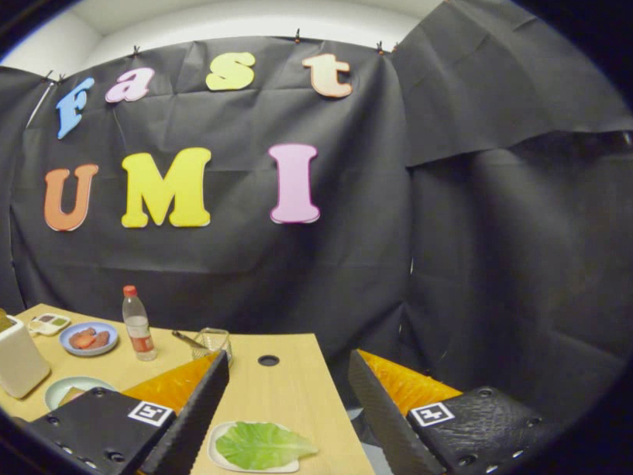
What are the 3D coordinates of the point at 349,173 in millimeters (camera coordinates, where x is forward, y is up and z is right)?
(869, 262, 122)

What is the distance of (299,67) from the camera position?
0.813 m

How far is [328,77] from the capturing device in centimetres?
83.1

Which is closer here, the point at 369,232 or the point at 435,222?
the point at 435,222

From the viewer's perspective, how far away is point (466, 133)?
22.13 inches

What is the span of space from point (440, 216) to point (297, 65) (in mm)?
894

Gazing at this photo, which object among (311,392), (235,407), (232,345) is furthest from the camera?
(232,345)

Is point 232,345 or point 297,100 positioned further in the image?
point 297,100

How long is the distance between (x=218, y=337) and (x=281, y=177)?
23.90 inches

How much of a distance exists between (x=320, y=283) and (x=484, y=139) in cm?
76.3

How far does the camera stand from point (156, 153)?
2.407 ft

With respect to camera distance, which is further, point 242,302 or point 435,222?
point 242,302

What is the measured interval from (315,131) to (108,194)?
843mm

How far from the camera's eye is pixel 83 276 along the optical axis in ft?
2.168

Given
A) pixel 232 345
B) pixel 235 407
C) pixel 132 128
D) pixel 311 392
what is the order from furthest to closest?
pixel 132 128, pixel 232 345, pixel 311 392, pixel 235 407

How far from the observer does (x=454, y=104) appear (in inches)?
22.68

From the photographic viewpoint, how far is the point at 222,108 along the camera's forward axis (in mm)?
773

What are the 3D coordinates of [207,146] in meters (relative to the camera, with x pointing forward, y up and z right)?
(0.777, 0.377, -0.383)

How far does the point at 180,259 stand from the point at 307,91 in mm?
882

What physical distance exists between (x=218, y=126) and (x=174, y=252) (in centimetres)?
54.8

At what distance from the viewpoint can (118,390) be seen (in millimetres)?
304

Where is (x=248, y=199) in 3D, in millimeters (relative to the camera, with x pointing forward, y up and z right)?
(815, 149, -229)

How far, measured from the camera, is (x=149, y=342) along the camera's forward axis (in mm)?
483
